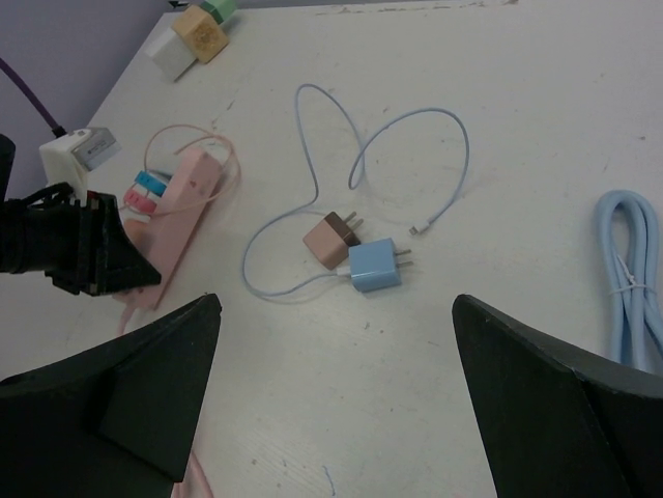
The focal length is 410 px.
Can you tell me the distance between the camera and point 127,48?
0.782 meters

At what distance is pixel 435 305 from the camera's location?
0.367 metres

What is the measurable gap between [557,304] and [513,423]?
0.268 metres

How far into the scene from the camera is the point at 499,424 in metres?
0.107

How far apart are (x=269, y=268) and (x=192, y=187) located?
142mm

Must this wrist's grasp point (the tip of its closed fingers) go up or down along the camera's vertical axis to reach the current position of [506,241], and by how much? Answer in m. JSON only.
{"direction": "up", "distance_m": 0.031}

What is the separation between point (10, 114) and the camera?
653mm

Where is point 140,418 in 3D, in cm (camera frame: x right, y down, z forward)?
(-4.5, 3.6, 9.0)

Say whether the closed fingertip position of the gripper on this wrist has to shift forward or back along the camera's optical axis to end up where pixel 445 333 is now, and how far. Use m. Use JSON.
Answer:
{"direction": "forward", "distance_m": 0.204}

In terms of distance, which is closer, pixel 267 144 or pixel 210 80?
pixel 267 144

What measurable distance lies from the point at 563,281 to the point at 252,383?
0.976 ft

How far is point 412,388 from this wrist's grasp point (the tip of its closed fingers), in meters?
0.226

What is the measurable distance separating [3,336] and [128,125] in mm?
369

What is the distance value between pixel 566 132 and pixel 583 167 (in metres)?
0.043

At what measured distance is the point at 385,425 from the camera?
34.0cm

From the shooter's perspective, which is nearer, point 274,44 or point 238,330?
point 238,330

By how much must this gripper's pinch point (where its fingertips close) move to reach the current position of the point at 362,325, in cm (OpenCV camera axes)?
(2.2, 4.7, 23.4)

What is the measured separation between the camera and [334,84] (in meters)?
0.531

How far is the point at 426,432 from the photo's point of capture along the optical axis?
1.074ft

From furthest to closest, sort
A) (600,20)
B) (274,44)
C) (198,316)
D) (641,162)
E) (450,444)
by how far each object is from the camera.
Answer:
(274,44)
(600,20)
(641,162)
(450,444)
(198,316)

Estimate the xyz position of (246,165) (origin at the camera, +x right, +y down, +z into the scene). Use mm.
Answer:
(-122, -117, 528)

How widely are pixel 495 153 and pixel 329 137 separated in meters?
0.195

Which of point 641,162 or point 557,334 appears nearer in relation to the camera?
point 557,334

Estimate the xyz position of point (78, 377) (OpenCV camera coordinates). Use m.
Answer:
(-0.048, 0.022, 0.074)

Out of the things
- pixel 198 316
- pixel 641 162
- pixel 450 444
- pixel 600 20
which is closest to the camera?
pixel 198 316

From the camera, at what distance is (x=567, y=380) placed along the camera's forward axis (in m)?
0.076

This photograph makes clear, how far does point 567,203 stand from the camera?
1.182 feet
